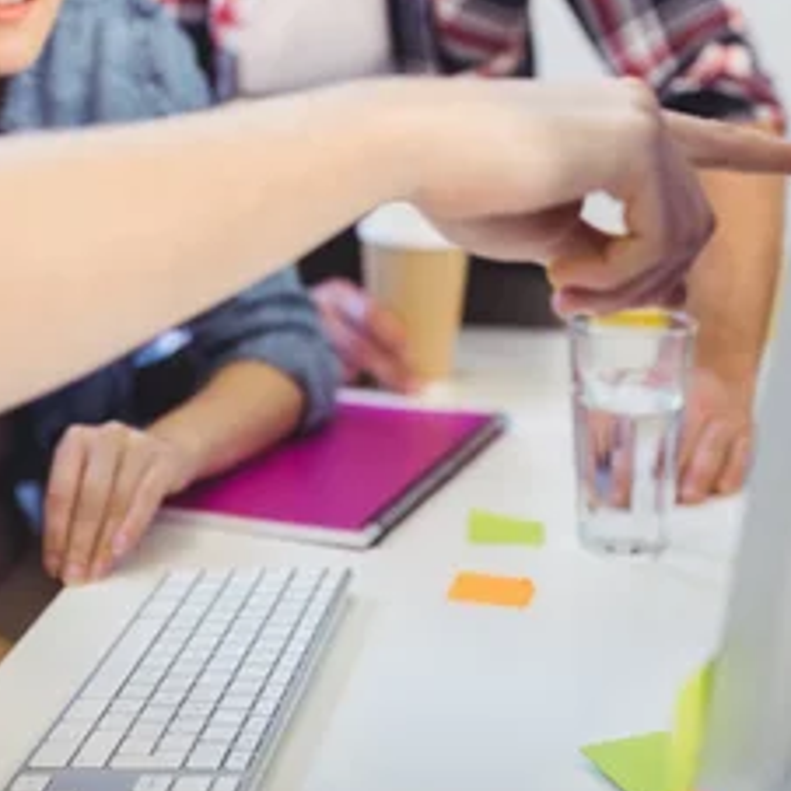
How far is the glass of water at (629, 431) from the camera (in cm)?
116.6
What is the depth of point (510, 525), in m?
1.173
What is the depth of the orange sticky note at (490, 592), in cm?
107.6
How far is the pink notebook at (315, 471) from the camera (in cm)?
127.1
